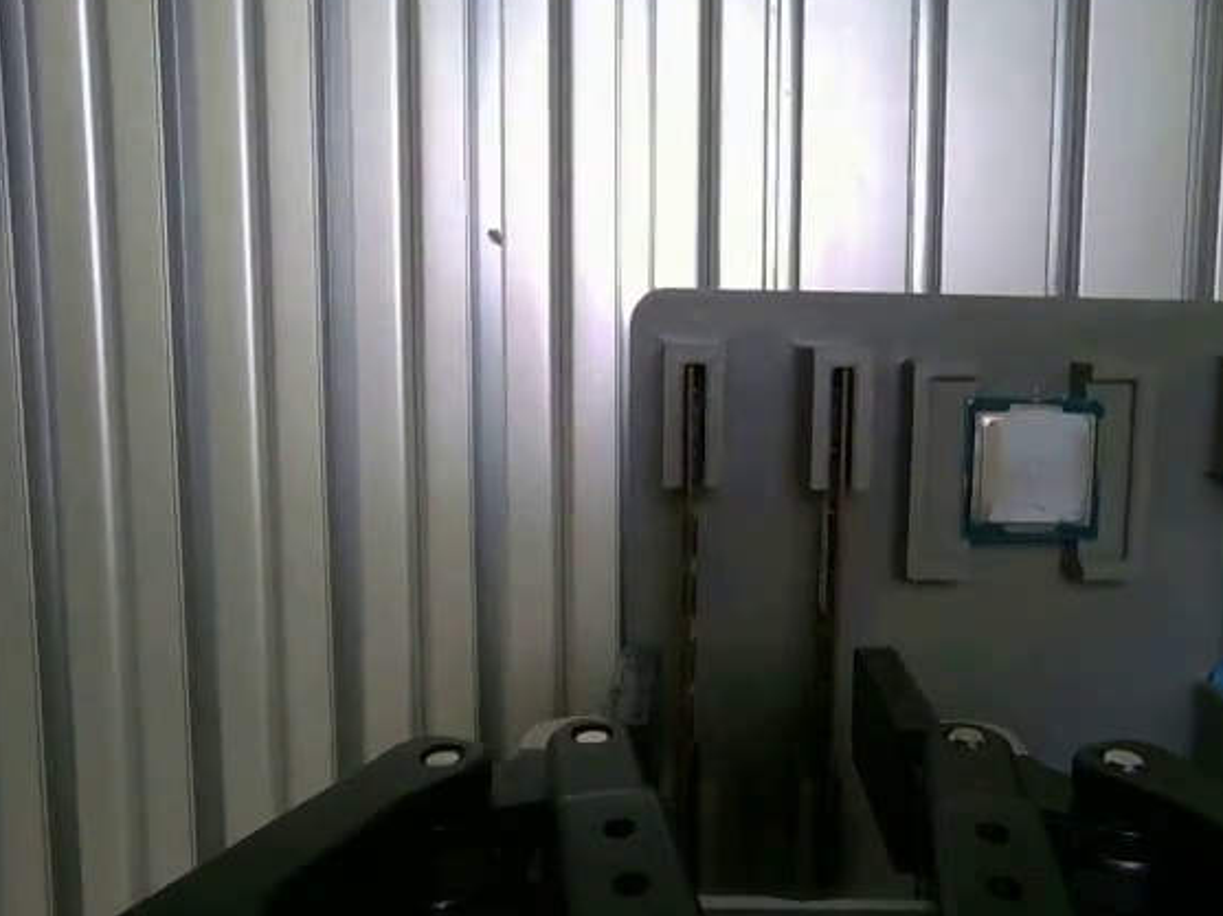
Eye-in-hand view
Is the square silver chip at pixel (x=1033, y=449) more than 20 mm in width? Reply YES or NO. YES
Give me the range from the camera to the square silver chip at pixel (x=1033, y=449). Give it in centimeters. 22.3 cm or so.
